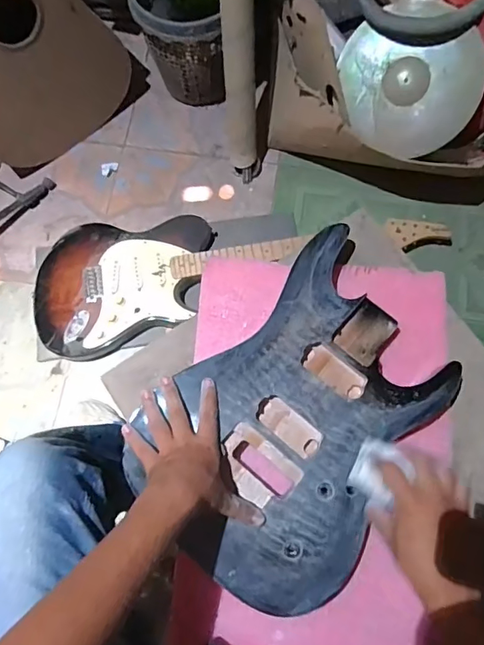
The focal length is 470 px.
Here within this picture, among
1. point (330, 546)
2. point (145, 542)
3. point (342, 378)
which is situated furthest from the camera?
point (342, 378)

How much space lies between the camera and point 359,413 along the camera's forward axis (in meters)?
0.563

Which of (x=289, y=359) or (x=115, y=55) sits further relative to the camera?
(x=115, y=55)

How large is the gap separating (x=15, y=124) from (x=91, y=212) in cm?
24.4

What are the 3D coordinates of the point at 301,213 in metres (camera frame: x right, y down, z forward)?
(0.142, -0.263, 1.147)

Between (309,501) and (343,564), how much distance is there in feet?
0.259

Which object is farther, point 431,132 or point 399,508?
point 431,132

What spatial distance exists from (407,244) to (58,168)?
865 millimetres

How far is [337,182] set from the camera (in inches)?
47.57

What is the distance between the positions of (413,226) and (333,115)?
1.017 ft

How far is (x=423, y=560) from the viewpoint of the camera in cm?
44.7

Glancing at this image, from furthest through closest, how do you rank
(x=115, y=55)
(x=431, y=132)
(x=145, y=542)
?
(x=115, y=55) > (x=431, y=132) > (x=145, y=542)

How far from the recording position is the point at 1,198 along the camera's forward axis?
1.174 m

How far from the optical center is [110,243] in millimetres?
1072

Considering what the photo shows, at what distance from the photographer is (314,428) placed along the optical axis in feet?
1.897

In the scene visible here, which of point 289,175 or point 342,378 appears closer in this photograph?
point 342,378

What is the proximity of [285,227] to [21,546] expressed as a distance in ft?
2.850

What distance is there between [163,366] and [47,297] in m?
0.523

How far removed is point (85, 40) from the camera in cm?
100.1

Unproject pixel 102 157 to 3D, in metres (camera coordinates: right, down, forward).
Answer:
(-0.348, -0.411, 1.178)

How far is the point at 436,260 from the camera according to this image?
1115 millimetres

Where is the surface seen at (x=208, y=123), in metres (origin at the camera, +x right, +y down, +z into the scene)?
(-0.088, -0.518, 1.233)

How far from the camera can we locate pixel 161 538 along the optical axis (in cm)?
40.6
